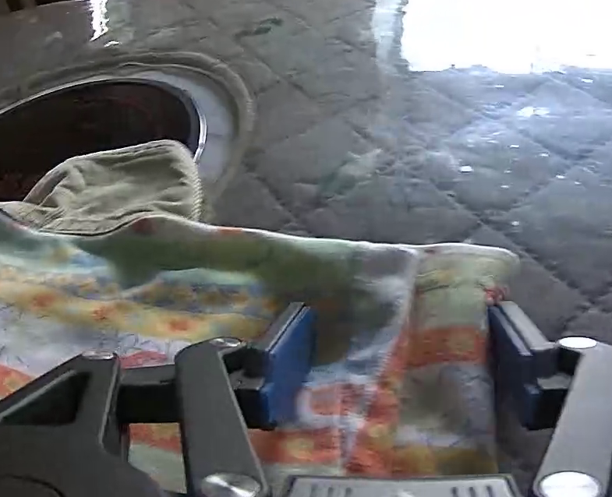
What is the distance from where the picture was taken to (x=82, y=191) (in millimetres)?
253

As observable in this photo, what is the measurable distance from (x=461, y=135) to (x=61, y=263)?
0.582 ft

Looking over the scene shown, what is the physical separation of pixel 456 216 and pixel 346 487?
0.538 ft

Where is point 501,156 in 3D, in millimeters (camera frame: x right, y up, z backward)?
(82, 39, -233)

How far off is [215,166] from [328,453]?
6.94 inches

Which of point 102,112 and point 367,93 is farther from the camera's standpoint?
point 102,112

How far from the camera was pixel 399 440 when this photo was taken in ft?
0.423

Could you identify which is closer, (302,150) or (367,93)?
(302,150)

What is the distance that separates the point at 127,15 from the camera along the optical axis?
491 millimetres

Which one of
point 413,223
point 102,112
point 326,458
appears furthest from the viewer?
point 102,112

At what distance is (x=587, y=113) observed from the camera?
0.243 m

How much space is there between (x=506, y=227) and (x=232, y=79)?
0.672 ft

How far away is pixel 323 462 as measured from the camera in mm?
123

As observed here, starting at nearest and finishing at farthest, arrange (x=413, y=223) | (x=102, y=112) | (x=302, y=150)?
1. (x=413, y=223)
2. (x=302, y=150)
3. (x=102, y=112)

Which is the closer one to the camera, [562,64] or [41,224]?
[41,224]

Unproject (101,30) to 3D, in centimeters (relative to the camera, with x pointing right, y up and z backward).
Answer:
(-19.2, 19.0, -47.9)

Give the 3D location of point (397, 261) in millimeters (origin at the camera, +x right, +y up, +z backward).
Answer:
(25, -4, -161)

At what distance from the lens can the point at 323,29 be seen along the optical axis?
0.372 metres

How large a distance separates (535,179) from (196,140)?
0.172 m

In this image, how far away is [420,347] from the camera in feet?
0.462

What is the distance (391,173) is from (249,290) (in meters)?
0.096

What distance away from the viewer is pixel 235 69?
349mm

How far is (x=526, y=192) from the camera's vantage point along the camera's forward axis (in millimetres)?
213
